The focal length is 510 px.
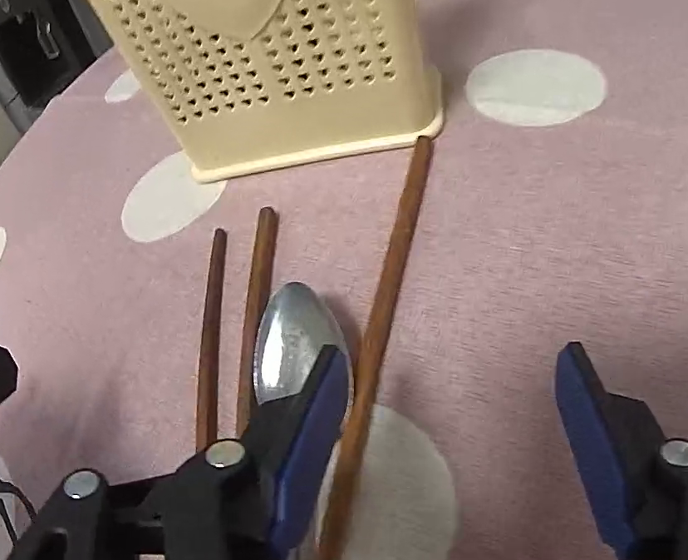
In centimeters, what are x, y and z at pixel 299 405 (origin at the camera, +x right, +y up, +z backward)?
(-0.9, -2.4, -9.7)

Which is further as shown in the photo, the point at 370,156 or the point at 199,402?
the point at 370,156

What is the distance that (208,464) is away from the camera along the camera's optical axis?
8.0 centimetres

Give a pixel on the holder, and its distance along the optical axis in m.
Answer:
(259,20), 0.177 m

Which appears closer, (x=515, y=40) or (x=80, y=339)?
(x=80, y=339)

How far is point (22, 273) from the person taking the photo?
0.27 m

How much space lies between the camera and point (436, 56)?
0.860ft

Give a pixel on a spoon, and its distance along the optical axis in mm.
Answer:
(292, 332), 157 mm

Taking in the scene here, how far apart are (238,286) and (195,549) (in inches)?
5.84

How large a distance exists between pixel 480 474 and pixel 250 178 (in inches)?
6.81

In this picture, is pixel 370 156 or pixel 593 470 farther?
pixel 370 156

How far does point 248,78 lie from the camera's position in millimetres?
203

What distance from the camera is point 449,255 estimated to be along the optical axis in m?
0.18

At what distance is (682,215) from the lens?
0.512 ft

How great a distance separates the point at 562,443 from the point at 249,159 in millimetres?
187

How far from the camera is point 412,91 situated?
0.666 ft

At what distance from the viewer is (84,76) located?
1.437ft

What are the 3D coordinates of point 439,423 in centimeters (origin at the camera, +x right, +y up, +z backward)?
(2.7, -4.3, -14.7)

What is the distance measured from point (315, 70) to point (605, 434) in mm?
173
